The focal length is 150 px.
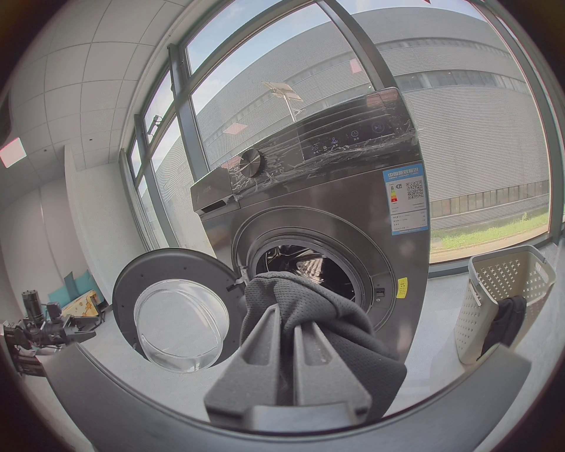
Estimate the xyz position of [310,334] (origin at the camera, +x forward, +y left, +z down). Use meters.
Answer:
(0.062, -0.013, 0.051)

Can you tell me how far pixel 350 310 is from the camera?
0.076 m

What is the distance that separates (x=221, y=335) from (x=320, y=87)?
1.302m

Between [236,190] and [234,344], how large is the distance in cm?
50.0

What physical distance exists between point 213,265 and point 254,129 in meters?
1.028

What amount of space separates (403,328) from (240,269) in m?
0.485

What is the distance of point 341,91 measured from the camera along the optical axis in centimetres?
68.1

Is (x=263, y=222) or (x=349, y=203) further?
(x=263, y=222)

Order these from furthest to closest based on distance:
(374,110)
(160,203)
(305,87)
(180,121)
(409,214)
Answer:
(160,203) > (180,121) > (305,87) > (409,214) > (374,110)

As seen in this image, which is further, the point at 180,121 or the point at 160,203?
the point at 160,203

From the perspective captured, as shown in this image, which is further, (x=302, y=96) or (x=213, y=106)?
(x=213, y=106)

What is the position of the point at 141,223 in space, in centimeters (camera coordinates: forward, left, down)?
(239.7, 282.5, -4.6)

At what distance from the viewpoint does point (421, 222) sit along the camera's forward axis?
198mm

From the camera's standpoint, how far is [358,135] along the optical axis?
0.647 ft

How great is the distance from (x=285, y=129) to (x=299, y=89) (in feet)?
2.878

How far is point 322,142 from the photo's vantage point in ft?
0.747

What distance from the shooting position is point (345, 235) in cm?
27.7

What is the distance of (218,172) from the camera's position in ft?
1.200

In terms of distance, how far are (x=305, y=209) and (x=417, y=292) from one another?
287 millimetres

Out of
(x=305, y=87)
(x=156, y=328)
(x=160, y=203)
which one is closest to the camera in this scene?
(x=156, y=328)

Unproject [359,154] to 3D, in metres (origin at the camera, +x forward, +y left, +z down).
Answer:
(0.207, -0.118, -0.110)

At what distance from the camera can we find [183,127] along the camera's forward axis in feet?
3.681

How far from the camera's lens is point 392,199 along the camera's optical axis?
0.211 metres
